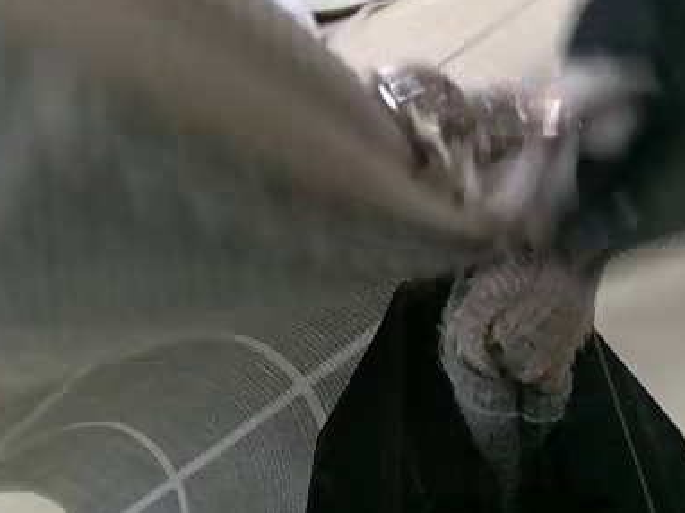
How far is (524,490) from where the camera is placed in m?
0.064

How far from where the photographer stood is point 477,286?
6.1 centimetres

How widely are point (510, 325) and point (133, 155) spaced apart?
1.39 inches

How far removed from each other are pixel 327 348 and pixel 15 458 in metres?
0.071

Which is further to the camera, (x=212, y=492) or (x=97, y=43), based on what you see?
(x=212, y=492)

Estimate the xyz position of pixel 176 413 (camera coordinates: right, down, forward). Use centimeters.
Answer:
(-2.7, 2.6, 12.1)

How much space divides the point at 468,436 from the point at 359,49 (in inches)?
13.13

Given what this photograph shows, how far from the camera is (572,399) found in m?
0.063

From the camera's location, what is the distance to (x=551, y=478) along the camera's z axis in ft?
0.199

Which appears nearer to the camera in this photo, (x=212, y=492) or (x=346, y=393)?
(x=346, y=393)

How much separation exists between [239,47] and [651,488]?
0.051 metres

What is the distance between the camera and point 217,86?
62 millimetres

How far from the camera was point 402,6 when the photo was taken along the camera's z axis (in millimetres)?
404

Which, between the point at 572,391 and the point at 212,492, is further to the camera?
the point at 212,492

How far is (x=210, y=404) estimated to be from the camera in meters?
0.119

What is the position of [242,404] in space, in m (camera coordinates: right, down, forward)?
(-0.016, 0.023, 0.117)

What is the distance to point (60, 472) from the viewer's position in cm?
14.4

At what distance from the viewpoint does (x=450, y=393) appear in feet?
0.213

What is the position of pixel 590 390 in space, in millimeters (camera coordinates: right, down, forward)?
(22, 12, 63)

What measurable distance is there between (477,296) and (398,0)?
389 mm

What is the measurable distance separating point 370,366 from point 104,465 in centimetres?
8.6
